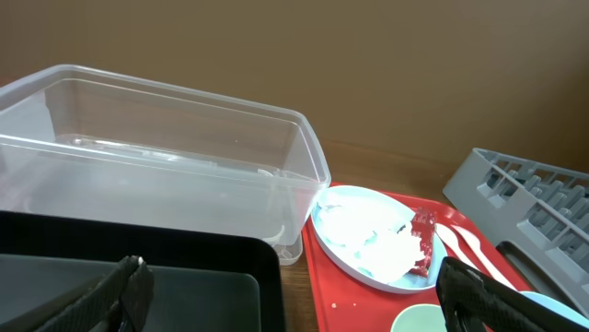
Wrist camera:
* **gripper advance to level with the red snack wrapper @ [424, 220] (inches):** 10.8
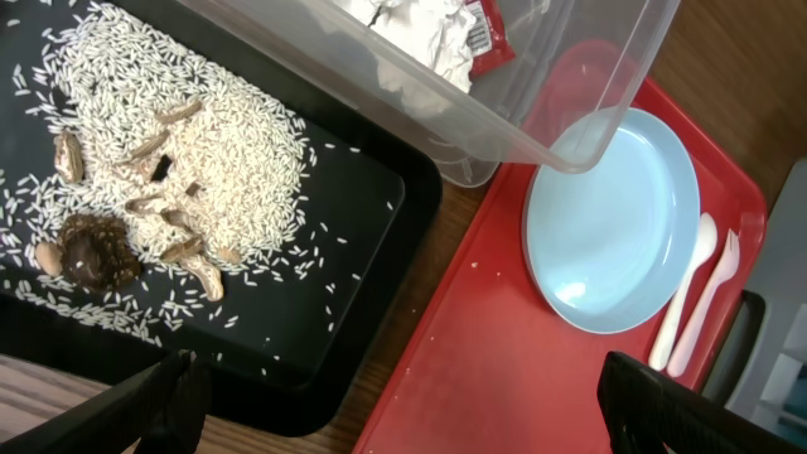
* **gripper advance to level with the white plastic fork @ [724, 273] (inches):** 10.6
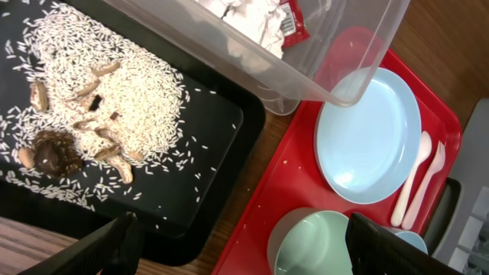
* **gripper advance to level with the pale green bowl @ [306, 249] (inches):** 6.4
